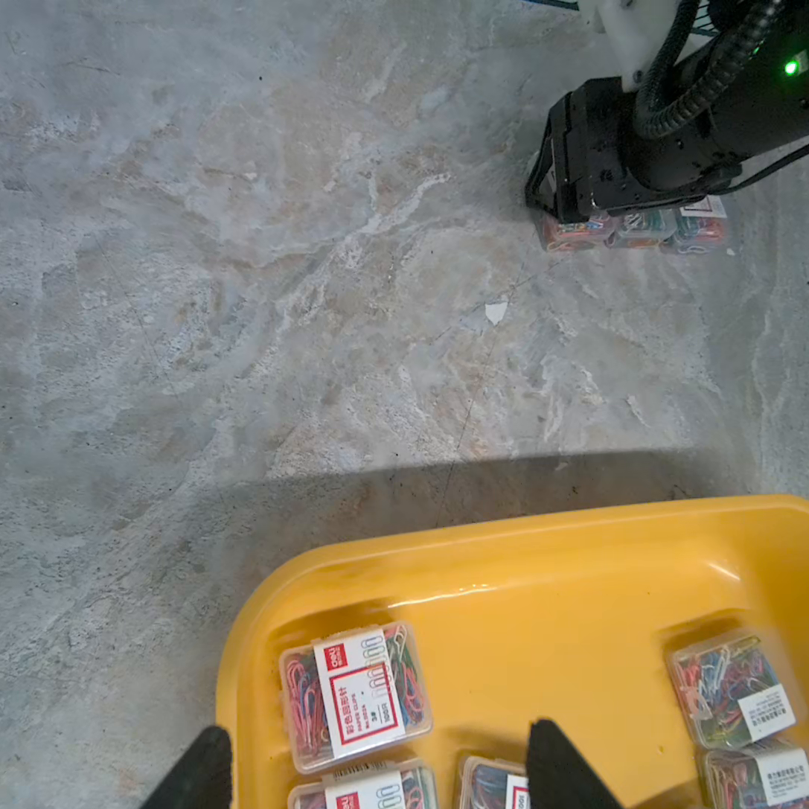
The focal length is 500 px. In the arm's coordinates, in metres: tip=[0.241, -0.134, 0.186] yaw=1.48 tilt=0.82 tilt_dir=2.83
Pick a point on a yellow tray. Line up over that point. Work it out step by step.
Yellow tray: at (574, 593)
Spot straight below the gripper: (302, 678)
Gap right in the image ≈ 0.163 m
Gap up in the image ≈ 0.041 m
Image right, in the arm's axes = (cos(yaw), sin(yaw)) = (cos(1.48), sin(1.48)) = (0.091, 0.996)
Image up, in the arm's axes = (-sin(yaw), cos(yaw)) = (-0.996, 0.091)
Move = gap right * image right + gap up * image up = 0.163 * (0.091, 0.996) + 0.041 * (-0.996, 0.091) = (-0.026, 0.166) m
Target = tip + move = (0.241, -0.134) + (-0.026, 0.166) = (0.215, 0.032) m
Distance to move = sqrt((-0.026)^2 + 0.166^2) = 0.168 m
Lined up before moving (within 0.02 m)? 0.168 >= 0.02, so no
